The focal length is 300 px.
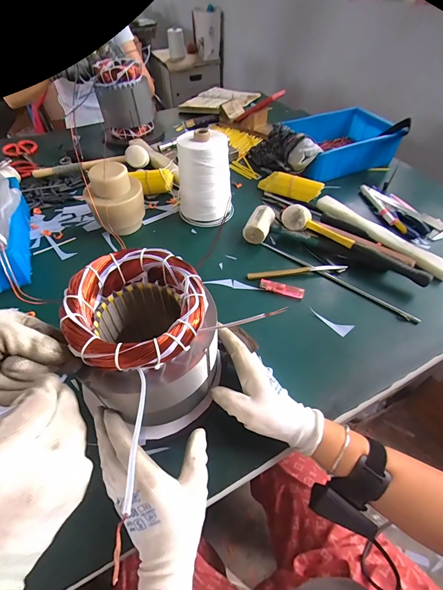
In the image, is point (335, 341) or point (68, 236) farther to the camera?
point (68, 236)

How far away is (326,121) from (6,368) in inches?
39.09

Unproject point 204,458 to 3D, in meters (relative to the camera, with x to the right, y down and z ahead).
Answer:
(-0.019, 0.176, 0.321)

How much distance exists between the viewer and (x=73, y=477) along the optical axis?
0.665 feet

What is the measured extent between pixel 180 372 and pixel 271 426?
122 millimetres

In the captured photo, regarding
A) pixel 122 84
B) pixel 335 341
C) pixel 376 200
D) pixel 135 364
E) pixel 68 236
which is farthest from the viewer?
pixel 122 84

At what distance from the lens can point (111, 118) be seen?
921 millimetres

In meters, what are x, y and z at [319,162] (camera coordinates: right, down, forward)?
(0.239, -0.326, 0.730)

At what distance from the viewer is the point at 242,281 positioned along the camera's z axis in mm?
556

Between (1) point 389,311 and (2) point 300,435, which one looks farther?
(1) point 389,311

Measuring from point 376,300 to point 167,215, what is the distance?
18.65 inches

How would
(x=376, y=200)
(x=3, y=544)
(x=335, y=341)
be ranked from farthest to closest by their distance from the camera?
(x=376, y=200) > (x=335, y=341) > (x=3, y=544)

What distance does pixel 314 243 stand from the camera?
1.947 feet

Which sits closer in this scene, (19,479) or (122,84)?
(19,479)

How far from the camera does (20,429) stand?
0.18 m

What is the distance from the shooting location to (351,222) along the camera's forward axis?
64.0 centimetres

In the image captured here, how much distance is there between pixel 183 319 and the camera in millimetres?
263

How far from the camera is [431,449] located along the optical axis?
41.89 inches

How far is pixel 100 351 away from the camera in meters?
0.24

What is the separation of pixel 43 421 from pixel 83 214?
1.996ft

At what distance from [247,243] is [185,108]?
0.80m

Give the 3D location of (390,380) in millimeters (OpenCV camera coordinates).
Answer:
(248, 126, 436)

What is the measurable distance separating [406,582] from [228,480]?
0.998ft
